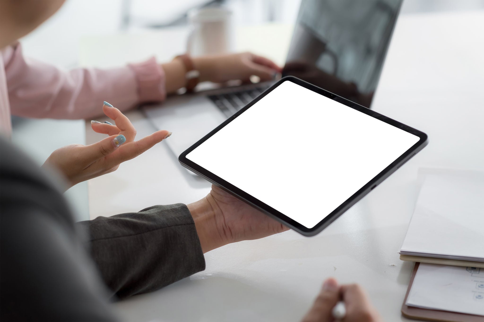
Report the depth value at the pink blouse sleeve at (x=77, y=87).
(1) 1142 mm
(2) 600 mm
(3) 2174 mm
(1) 1142 mm
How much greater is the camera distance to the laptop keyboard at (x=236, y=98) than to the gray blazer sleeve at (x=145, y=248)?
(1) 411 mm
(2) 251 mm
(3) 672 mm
(1) 411 mm
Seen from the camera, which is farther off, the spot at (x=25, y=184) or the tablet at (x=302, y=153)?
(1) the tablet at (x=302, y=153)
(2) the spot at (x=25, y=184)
(1) the tablet at (x=302, y=153)
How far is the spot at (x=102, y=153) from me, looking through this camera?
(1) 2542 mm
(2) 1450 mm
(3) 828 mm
(3) 828 mm
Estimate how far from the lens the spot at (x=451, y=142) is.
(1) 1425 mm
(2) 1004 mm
(2) 1004 mm
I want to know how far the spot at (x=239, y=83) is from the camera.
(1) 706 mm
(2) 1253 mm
(2) 1253 mm
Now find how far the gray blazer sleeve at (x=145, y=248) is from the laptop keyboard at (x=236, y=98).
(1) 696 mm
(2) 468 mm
(2) 468 mm
